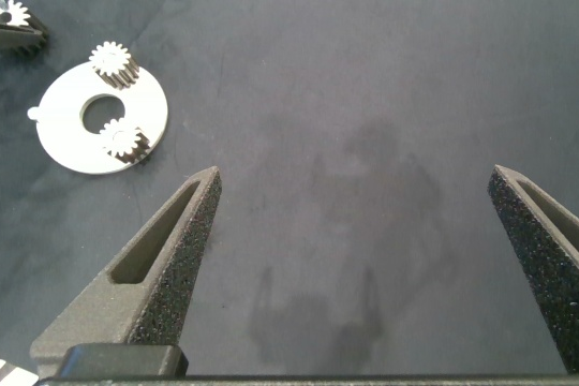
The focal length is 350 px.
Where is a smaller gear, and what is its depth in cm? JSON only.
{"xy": [127, 143], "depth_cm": 35.5}
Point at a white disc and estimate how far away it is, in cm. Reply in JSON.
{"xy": [72, 145], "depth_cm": 37.8}
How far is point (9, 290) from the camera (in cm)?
34.6
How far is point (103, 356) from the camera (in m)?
0.06
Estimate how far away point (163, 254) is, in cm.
8.4
